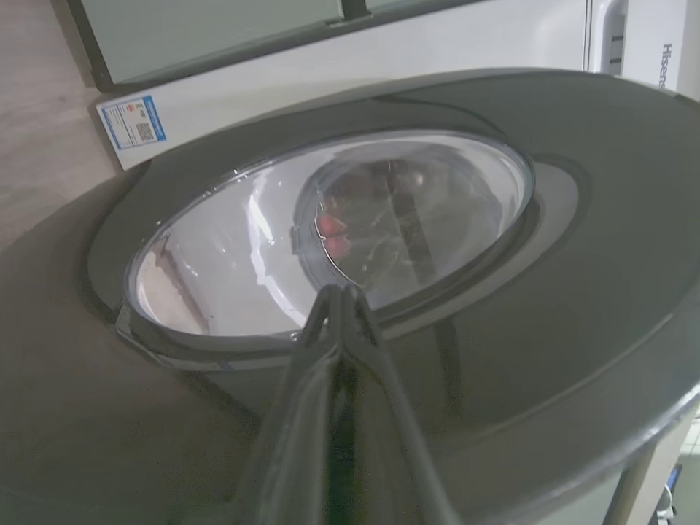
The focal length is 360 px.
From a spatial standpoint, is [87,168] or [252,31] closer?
[252,31]

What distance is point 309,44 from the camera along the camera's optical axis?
17.61 inches

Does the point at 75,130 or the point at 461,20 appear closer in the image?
the point at 461,20

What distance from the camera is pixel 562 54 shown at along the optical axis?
37.4 cm

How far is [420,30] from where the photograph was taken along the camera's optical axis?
0.406 metres

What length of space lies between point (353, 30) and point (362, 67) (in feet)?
0.144

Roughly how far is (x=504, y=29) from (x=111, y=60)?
563 mm

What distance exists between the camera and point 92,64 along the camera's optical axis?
552 mm

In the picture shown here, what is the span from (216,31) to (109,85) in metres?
0.222

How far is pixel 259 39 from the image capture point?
0.461m

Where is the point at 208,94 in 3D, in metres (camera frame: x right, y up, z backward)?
(-0.206, 0.245, -0.513)

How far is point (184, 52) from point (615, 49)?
54.0 centimetres

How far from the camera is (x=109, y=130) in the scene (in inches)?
23.39

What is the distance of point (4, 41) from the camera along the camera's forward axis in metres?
0.477

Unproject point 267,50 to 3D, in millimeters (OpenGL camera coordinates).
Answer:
(-110, 282, -465)

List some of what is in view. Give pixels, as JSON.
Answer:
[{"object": "washing machine door", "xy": [542, 240]}]

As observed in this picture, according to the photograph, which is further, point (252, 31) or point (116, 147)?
point (116, 147)

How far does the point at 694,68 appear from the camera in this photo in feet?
1.134
